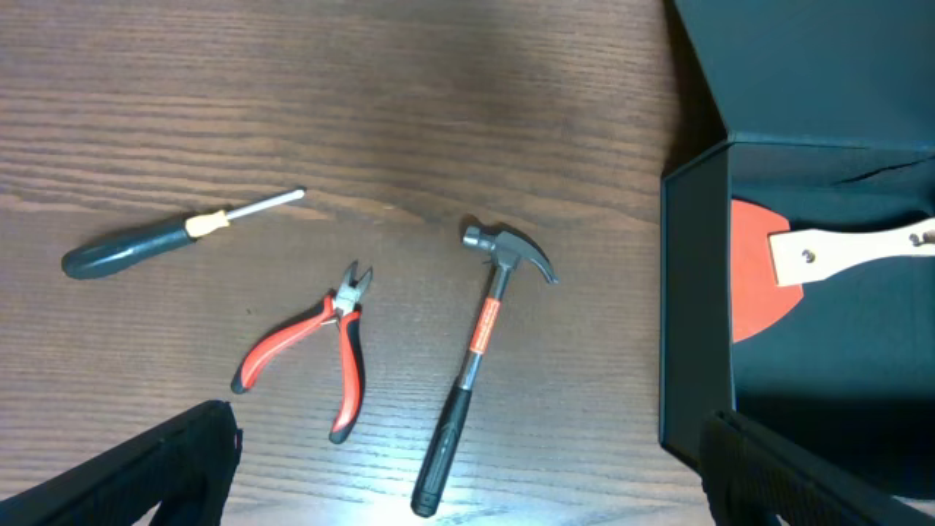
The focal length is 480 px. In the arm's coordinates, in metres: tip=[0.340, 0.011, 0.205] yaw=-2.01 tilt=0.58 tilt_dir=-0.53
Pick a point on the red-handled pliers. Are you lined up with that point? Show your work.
Red-handled pliers: pixel (336, 309)
Spot straight below the gripper: (449, 355)
Error right in the image ~ -0.072 m
Error up in the image ~ 0.029 m
Image right, in the arm's axes = (cos(yaw), sin(yaw)) = (cos(-2.01), sin(-2.01)) = (-0.425, -0.905)
Image up, in the arm's axes = (-sin(yaw), cos(yaw)) = (0.905, -0.425)
Move = error right * image right + error up * image up = -0.072 * (-0.425, -0.905) + 0.029 * (0.905, -0.425) = (0.057, 0.053) m
Target = tip + move = (0.340, 0.011) + (0.057, 0.053) = (0.397, 0.064) m
Distance to move = sqrt(0.057**2 + 0.053**2) = 0.078 m
Lined up (within 0.02 m)? 0.078 >= 0.02, so no
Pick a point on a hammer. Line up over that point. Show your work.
Hammer: pixel (507, 249)
Spot straight below the gripper: (449, 355)
Error right in the image ~ 0.036 m
Error up in the image ~ 0.069 m
Image right, in the arm's axes = (cos(yaw), sin(yaw)) = (cos(-2.01), sin(-2.01)) = (-0.425, -0.905)
Image up, in the arm's axes = (-sin(yaw), cos(yaw)) = (0.905, -0.425)
Move = error right * image right + error up * image up = 0.036 * (-0.425, -0.905) + 0.069 * (0.905, -0.425) = (0.047, -0.062) m
Target = tip + move = (0.340, 0.011) + (0.047, -0.062) = (0.387, -0.051) m
Distance to move = sqrt(0.047**2 + (-0.062)**2) = 0.078 m
Lined up before moving (within 0.02 m)? 0.078 >= 0.02, so no
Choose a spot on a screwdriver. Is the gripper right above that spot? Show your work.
Screwdriver: pixel (102, 257)
Spot straight below the gripper: (449, 355)
Error right in the image ~ -0.213 m
Error up in the image ~ 0.059 m
Image right, in the arm's axes = (cos(yaw), sin(yaw)) = (cos(-2.01), sin(-2.01)) = (-0.425, -0.905)
Image up, in the arm's axes = (-sin(yaw), cos(yaw)) = (0.905, -0.425)
Move = error right * image right + error up * image up = -0.213 * (-0.425, -0.905) + 0.059 * (0.905, -0.425) = (0.144, 0.168) m
Target = tip + move = (0.340, 0.011) + (0.144, 0.168) = (0.484, 0.179) m
Distance to move = sqrt(0.144**2 + 0.168**2) = 0.221 m
Lined up (within 0.02 m)? 0.221 >= 0.02, so no
